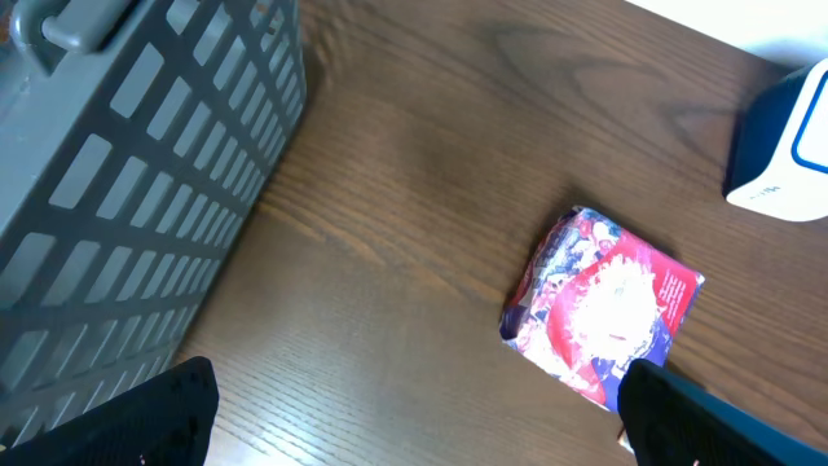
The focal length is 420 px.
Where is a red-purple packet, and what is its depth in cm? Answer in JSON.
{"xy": [597, 310], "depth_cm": 32.2}
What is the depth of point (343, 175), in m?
0.390
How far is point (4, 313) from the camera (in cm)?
13.5
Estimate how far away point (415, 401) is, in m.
0.363
